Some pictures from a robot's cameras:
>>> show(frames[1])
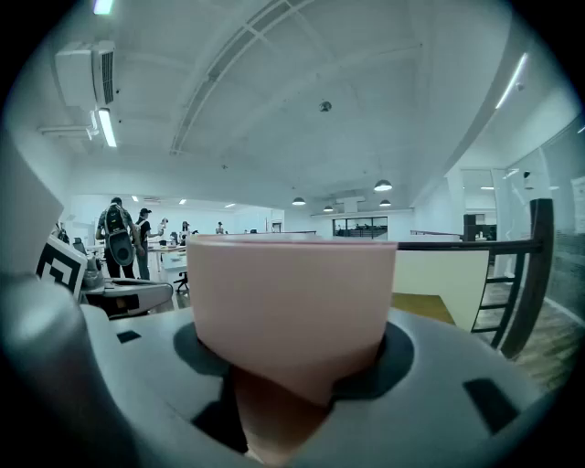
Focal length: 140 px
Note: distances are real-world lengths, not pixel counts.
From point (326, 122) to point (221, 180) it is 3.79 m.
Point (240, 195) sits 5.09 m from the camera.
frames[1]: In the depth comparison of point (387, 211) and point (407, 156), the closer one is point (407, 156).
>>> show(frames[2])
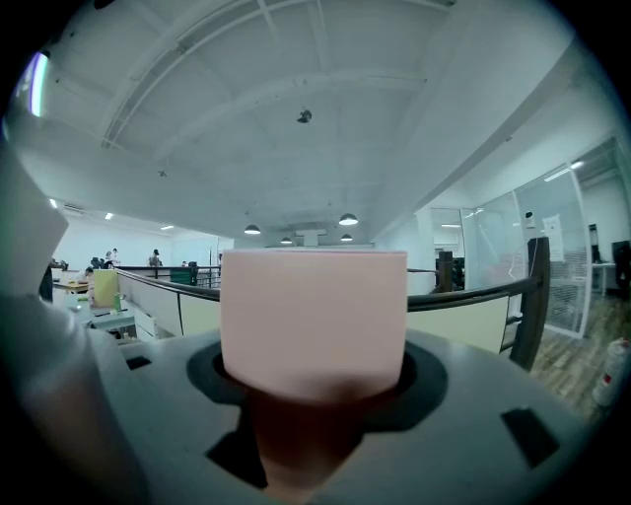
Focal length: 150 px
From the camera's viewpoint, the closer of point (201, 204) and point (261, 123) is point (261, 123).
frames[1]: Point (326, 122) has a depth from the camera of 2.63 m.
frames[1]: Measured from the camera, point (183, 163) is 3.30 m away.
